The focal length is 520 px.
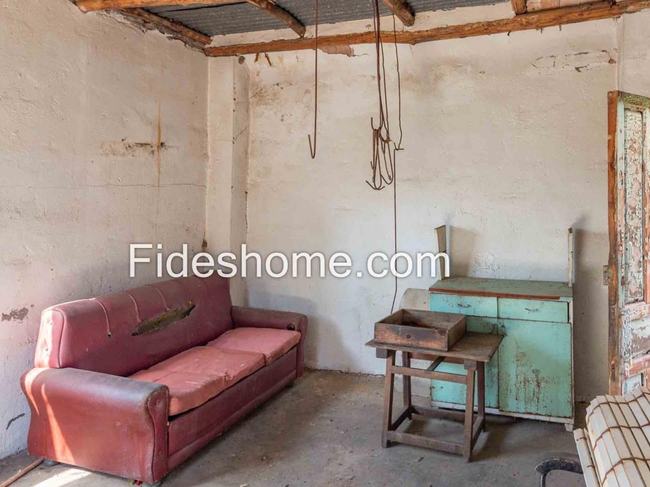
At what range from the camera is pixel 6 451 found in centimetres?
314

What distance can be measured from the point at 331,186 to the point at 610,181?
2524 millimetres

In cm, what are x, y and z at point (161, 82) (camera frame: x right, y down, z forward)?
(-141, -139, 447)

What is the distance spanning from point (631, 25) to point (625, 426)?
142 inches

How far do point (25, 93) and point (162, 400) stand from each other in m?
2.12

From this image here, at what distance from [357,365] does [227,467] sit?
6.70 ft

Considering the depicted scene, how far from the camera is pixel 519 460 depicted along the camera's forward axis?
321 cm

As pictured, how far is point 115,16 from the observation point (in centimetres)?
394

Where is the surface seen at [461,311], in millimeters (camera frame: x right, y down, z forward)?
(1000, 505, 3808)

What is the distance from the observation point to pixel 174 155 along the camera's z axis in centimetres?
461

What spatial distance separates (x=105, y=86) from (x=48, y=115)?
615 millimetres

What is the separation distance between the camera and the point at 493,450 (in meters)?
3.36

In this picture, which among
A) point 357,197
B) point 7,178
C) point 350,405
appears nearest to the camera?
point 7,178

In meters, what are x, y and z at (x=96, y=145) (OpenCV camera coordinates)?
(-1.69, -0.72, 3.79)

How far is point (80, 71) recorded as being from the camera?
3641 mm

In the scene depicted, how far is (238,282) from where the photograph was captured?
5.16m

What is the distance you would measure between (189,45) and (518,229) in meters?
3.37

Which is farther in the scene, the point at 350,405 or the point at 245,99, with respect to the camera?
the point at 245,99

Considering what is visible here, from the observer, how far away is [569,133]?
422cm

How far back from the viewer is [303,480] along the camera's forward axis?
2.94m

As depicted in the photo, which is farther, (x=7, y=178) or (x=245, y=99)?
(x=245, y=99)

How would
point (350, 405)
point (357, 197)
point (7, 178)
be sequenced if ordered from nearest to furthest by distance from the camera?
point (7, 178)
point (350, 405)
point (357, 197)

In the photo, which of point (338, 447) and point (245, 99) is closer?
point (338, 447)
